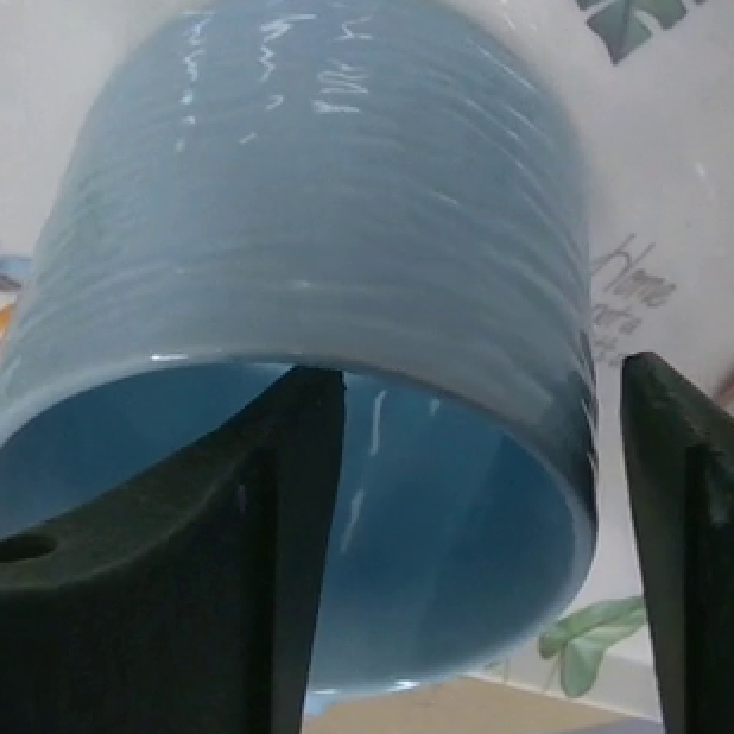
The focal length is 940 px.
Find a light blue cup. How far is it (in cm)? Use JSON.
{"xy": [321, 174], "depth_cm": 13.4}
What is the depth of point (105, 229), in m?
0.132
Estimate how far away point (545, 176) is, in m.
0.168
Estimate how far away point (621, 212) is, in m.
0.204
